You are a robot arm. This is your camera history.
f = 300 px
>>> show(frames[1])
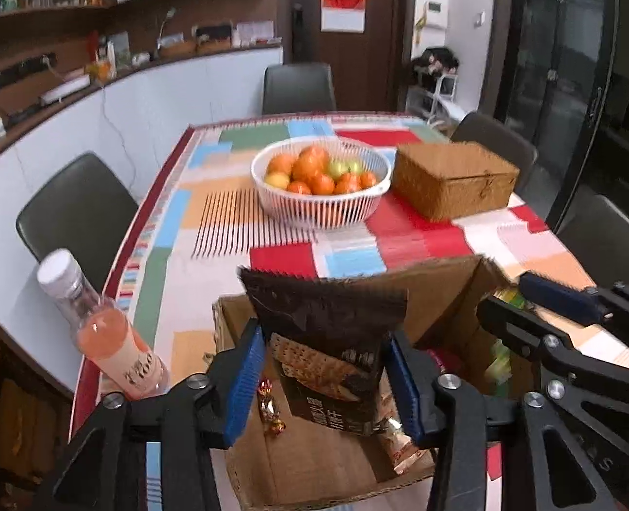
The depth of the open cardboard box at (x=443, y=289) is 25 cm.
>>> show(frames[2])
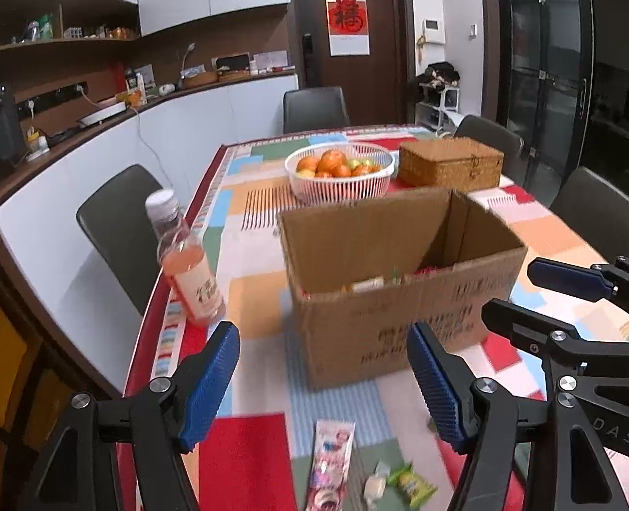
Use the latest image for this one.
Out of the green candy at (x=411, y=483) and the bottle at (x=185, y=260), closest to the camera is the green candy.
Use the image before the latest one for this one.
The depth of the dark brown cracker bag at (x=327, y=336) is 11 cm.
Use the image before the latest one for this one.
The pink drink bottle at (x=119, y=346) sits 22 cm from the camera.
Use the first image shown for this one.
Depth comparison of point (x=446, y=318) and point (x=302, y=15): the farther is point (x=302, y=15).
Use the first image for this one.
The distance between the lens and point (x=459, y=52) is 160 cm.
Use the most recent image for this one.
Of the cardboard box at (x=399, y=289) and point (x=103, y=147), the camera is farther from point (x=103, y=147).
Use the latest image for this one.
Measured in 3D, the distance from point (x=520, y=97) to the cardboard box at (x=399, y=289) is 199 cm.
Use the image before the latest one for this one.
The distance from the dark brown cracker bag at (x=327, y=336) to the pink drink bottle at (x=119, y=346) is 22 cm.
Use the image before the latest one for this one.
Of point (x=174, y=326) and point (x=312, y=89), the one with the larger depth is point (x=312, y=89).
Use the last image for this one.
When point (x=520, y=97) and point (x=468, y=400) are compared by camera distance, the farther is point (x=520, y=97).
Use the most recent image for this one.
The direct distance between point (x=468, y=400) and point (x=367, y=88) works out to 265 cm.
